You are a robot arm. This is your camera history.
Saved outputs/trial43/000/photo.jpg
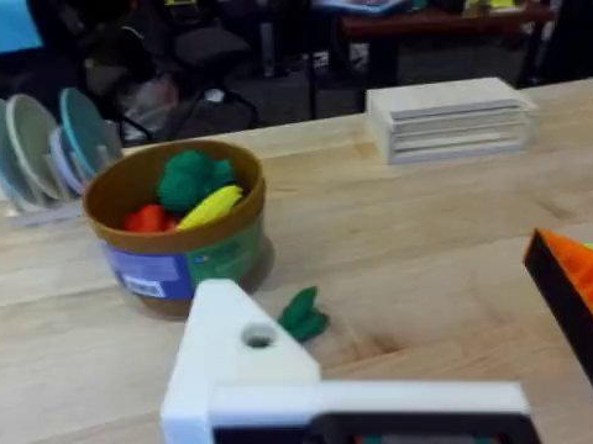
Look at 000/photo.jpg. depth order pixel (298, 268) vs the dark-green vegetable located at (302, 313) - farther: pixel (298, 268)
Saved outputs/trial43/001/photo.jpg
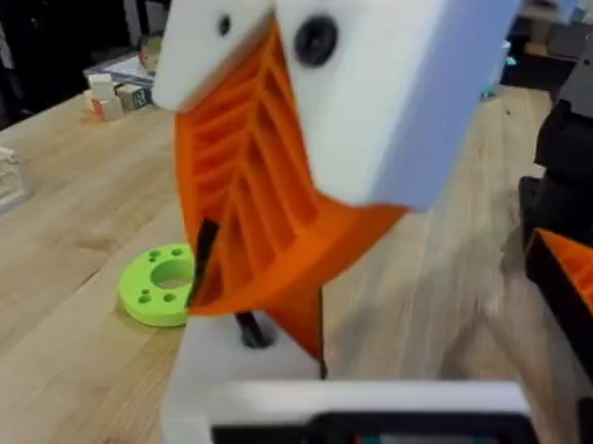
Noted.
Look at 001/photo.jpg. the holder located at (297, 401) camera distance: 8.6 cm
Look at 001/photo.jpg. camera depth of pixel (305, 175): 11.2 cm
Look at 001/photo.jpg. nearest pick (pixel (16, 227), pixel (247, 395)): pixel (247, 395)
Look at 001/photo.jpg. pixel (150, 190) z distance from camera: 53.2 cm
